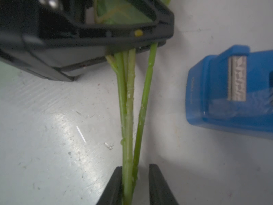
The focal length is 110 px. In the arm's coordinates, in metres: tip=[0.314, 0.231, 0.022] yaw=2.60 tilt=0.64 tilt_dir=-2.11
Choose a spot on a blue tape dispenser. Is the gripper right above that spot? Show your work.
Blue tape dispenser: at (222, 92)
Spot straight below the gripper: (129, 170)
Offset right in the picture: about 0.059 m
Offset up in the picture: about 0.054 m
Picture right, in the arm's axes = (cos(yaw), sin(yaw)) = (cos(2.60), sin(2.60)) = (-0.857, 0.516)
Picture up, in the arm's axes = (-sin(yaw), cos(yaw)) = (-0.516, -0.857)
Move = offset right * picture right + offset up * picture up = 0.059 * (-0.857, 0.516) + 0.054 * (-0.516, -0.857) = (-0.078, -0.016) m
Goal = tip + move = (0.314, 0.231) + (-0.078, -0.016) = (0.236, 0.215) m
Distance to move = sqrt((-0.078)^2 + (-0.016)^2) = 0.080 m
Lined up (within 0.02 m)? 0.080 >= 0.02, so no
